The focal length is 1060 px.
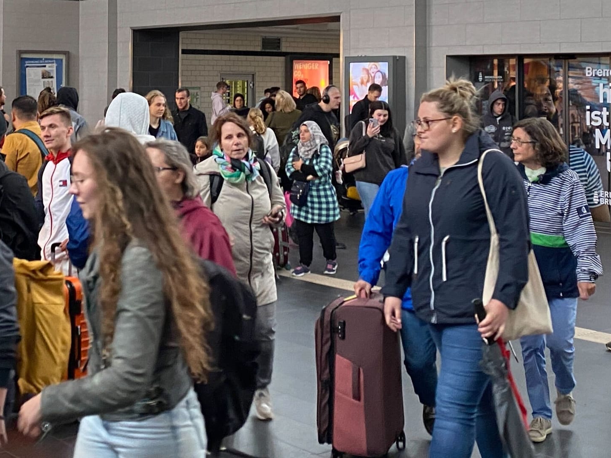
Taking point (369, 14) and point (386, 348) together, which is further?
point (369, 14)

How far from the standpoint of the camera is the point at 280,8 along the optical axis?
726 inches

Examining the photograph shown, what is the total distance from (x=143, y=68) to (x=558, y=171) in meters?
16.7

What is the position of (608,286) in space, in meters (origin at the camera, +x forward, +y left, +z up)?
(10.57, -2.98, -0.57)

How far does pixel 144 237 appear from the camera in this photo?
111 inches

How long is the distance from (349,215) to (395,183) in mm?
11349

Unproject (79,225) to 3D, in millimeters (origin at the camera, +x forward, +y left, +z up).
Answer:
(5528, 1183, 17)

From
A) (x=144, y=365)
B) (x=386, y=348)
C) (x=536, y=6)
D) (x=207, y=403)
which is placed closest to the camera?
(x=144, y=365)

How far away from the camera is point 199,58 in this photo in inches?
982

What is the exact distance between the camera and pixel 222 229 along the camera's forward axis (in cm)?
457

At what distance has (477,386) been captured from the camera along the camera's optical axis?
4.25 metres

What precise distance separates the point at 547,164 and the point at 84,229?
2.56 m

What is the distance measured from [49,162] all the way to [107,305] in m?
3.87

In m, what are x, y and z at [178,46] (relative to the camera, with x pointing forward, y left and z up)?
(21.94, 2.62, 3.79)

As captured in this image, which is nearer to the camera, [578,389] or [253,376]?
[253,376]

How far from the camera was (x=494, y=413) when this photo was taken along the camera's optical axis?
14.6 ft

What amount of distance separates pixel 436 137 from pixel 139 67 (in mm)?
17835

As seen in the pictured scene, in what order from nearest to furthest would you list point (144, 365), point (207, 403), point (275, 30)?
point (144, 365) < point (207, 403) < point (275, 30)

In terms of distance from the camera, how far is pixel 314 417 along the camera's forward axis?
246 inches

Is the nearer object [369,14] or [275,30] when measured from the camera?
[369,14]

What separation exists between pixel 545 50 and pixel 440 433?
455 inches

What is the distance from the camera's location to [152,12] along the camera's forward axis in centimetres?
2097

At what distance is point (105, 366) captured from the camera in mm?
2884
